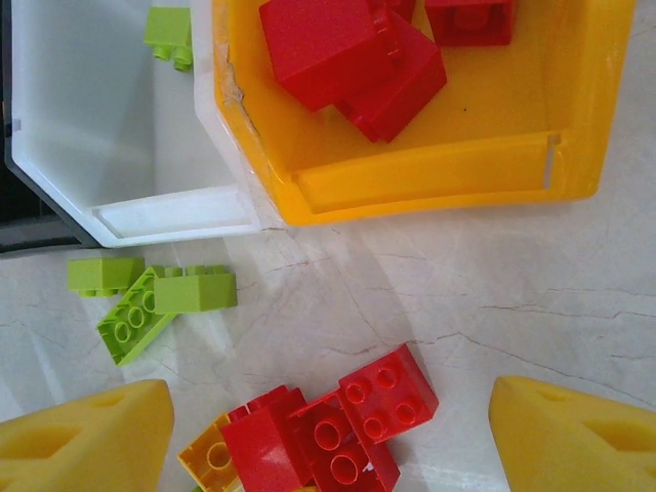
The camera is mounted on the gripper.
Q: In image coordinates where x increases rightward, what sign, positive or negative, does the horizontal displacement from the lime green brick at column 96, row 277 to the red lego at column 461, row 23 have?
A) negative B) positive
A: B)
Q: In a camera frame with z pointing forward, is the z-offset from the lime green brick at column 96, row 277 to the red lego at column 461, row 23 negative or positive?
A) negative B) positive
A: A)
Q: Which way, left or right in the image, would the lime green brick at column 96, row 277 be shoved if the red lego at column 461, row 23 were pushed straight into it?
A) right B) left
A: B)
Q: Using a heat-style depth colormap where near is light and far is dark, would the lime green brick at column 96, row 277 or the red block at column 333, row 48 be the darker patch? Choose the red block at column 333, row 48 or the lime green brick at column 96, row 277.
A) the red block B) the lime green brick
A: B)
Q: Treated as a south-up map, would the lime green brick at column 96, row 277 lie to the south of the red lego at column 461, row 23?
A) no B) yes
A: A)
